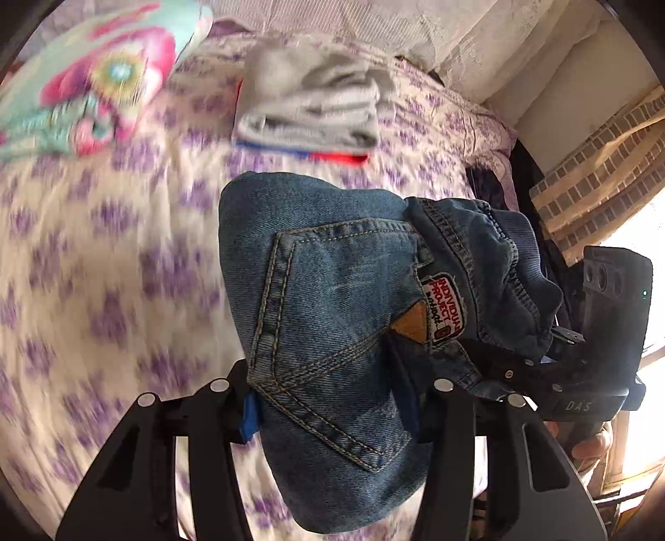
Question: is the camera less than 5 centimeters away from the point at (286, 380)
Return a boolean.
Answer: false

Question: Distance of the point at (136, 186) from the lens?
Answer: 20.3 centimeters

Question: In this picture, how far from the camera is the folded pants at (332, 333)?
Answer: 8.8 centimeters

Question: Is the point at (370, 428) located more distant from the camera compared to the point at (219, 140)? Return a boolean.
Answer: false

